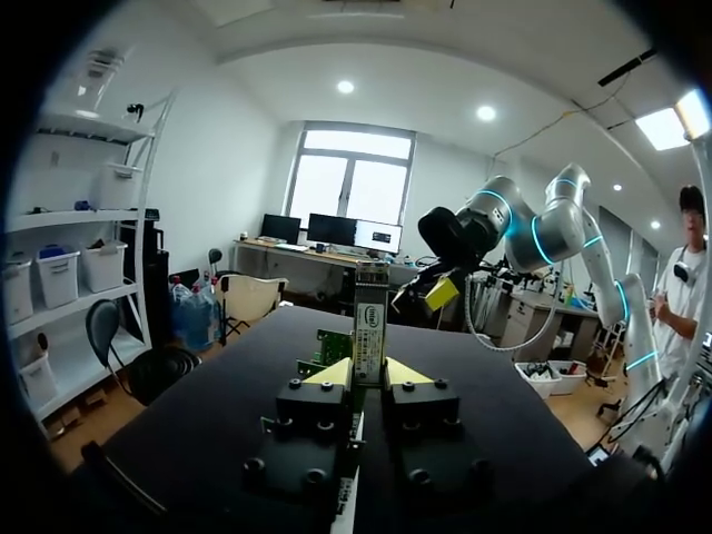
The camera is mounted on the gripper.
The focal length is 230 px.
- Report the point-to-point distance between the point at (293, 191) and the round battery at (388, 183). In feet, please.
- Not in view.
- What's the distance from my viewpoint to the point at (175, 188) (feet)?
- 4.9 feet.
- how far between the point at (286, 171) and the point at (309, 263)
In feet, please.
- 4.8 feet.
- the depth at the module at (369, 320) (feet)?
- 0.4 feet.
